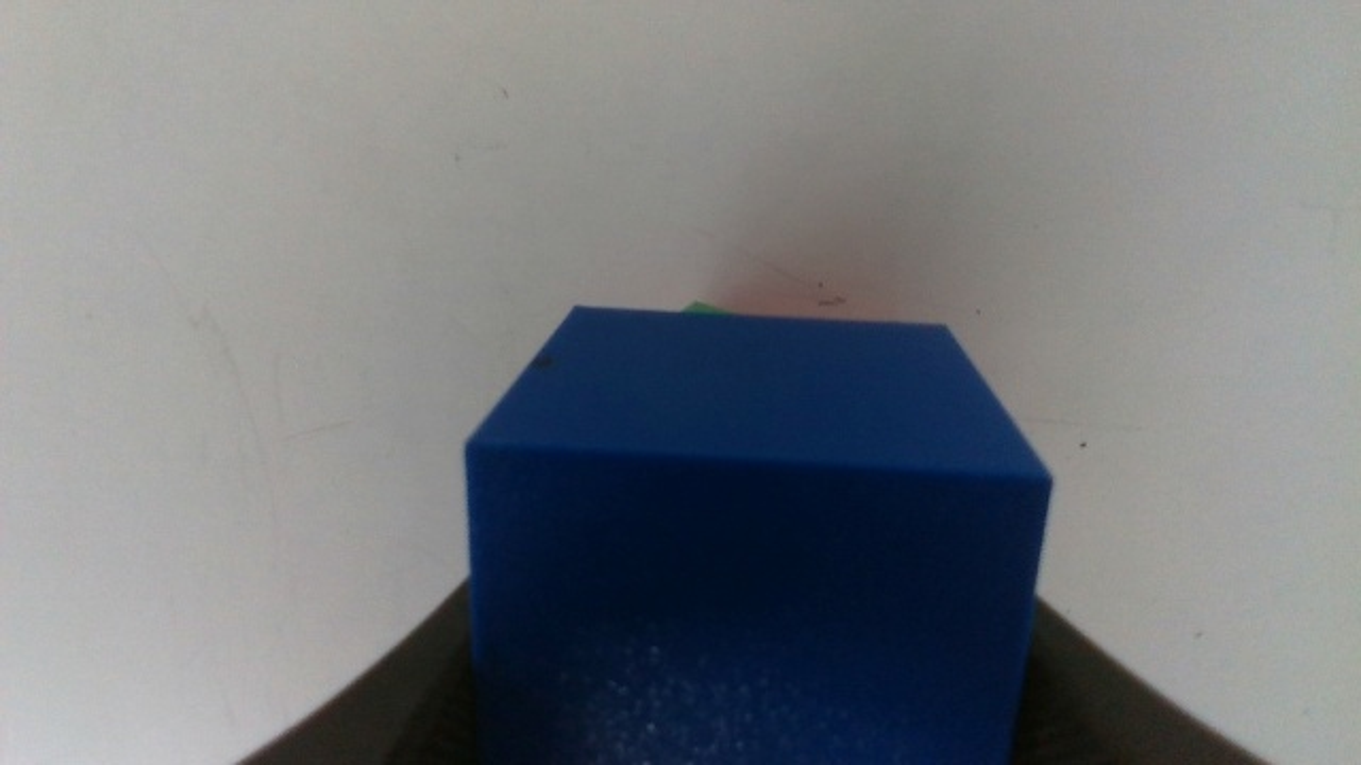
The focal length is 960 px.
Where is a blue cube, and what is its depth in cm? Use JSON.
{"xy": [758, 511], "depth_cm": 8.1}
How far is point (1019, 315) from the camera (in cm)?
21.6
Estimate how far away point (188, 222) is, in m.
0.236
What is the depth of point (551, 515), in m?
0.082
